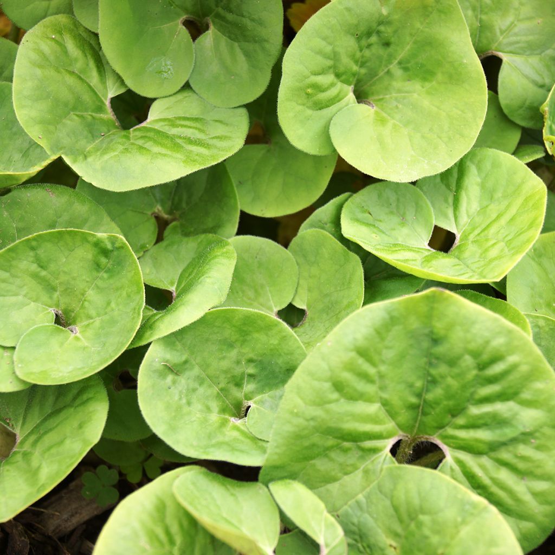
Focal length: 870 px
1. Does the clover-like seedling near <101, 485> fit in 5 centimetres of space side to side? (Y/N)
Y
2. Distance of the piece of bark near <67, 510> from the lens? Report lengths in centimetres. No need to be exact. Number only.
44
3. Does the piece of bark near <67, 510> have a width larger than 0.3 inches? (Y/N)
Y
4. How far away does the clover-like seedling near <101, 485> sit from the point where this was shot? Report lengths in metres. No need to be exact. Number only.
0.44
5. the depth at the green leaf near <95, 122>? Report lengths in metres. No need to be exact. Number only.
0.42
